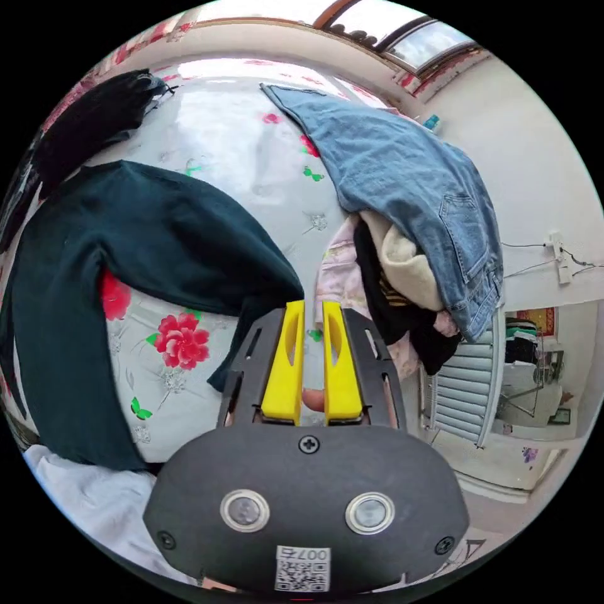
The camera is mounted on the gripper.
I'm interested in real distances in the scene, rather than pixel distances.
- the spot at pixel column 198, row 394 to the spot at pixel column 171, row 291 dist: 7.2 in
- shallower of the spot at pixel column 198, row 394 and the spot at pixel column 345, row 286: the spot at pixel column 198, row 394
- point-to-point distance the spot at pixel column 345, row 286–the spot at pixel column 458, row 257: 9.4 in
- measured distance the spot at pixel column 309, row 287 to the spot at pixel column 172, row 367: 11.6 in
